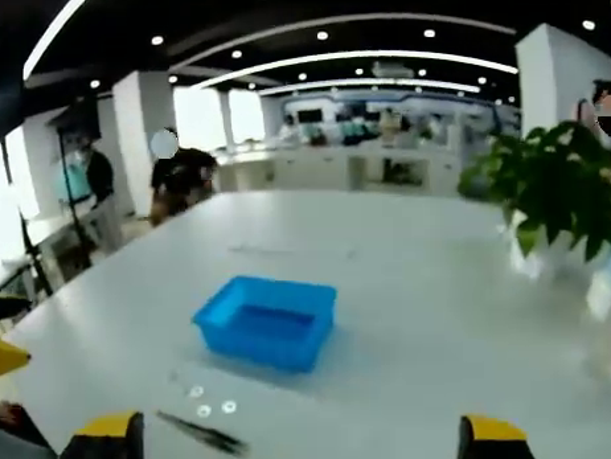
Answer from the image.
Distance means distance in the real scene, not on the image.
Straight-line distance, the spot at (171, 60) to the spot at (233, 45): 0.94m.
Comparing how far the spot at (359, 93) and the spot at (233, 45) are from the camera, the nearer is the spot at (233, 45).
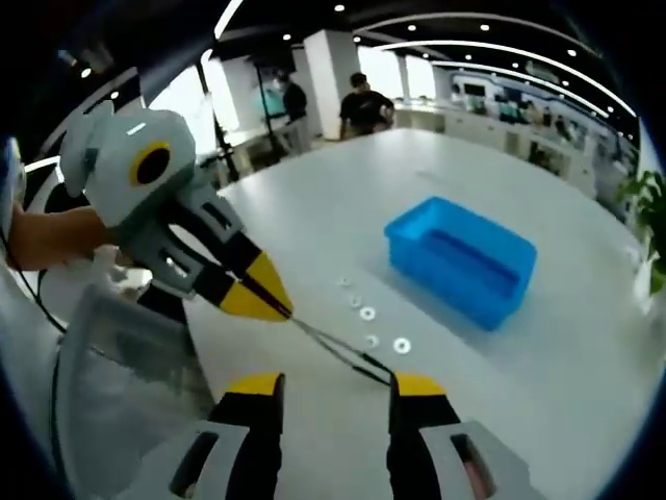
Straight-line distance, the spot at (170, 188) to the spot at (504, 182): 0.67m.
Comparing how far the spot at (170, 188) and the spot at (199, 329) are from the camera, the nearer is the spot at (170, 188).
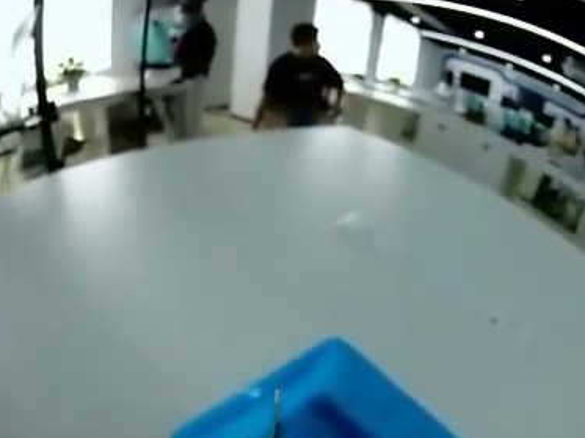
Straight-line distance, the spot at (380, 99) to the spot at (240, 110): 1.84m.
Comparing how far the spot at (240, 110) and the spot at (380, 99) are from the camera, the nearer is the spot at (380, 99).
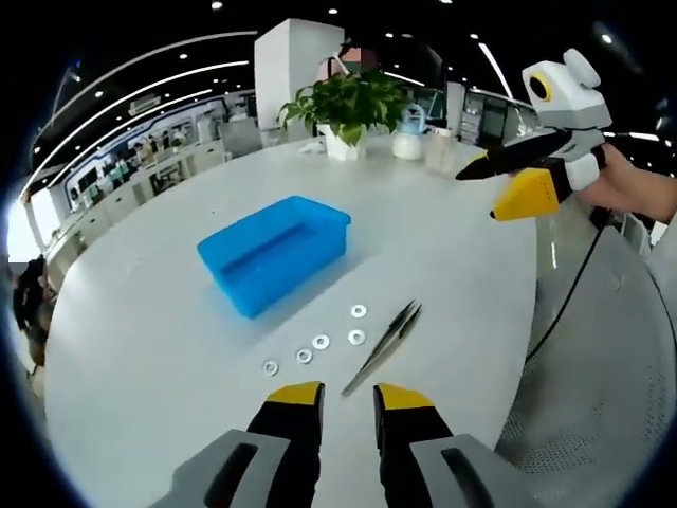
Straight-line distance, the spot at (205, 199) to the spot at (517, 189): 0.65m.
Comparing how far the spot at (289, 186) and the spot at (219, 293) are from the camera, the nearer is the spot at (219, 293).
